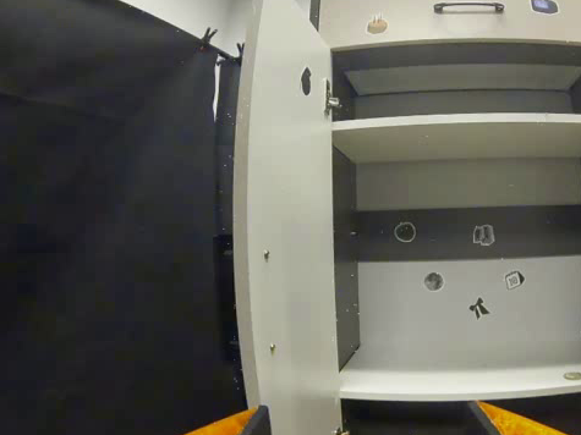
What's the depth of the spot at (407,369) in this frame, in millimeters? Format: JSON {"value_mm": 580}
how far the spot at (541,359) from the spot at (407,369)
Measure in millimeters. Format: JSON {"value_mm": 235}
Can you see whether the spot at (51,114) or the spot at (541,359) is farther from the camera? Format: JSON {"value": "spot at (51,114)"}
For the spot at (188,266) and the spot at (513,380), how much farther from the camera is the first, in millimeters? Format: JSON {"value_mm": 592}
1900 mm: is the spot at (225,174) farther than that from the camera? Format: JSON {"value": false}
I want to know how far the spot at (126,192) is from the camera. Measure in millimeters. Format: JSON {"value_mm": 917}
How far is the spot at (126,192) from the spot at (51,114), in millimeters? Format: JSON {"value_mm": 296}
